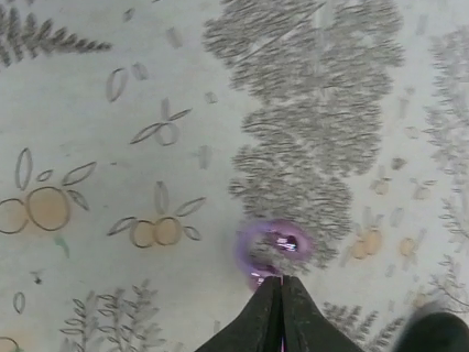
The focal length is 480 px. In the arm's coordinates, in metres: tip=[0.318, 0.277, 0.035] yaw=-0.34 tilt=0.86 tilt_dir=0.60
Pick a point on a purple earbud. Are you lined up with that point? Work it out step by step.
Purple earbud: at (284, 234)
Going straight down, the gripper lands at: (233, 264)
Gap right in the picture ≈ 0.021 m
Gap up in the picture ≈ 0.009 m
Picture right, in the arm's axes = (cos(yaw), sin(yaw)) = (cos(-0.34), sin(-0.34)) = (0.943, -0.333)
Picture up, in the arm's axes = (-sin(yaw), cos(yaw)) = (0.333, 0.943)
Move = gap right * picture right + gap up * picture up = 0.021 * (0.943, -0.333) + 0.009 * (0.333, 0.943) = (0.023, 0.001) m
Target = tip + move = (0.318, 0.277) + (0.023, 0.001) = (0.341, 0.278) m
Distance to move = sqrt(0.023^2 + 0.001^2) = 0.023 m
Lined up (within 0.02 m)? 0.023 >= 0.02, so no
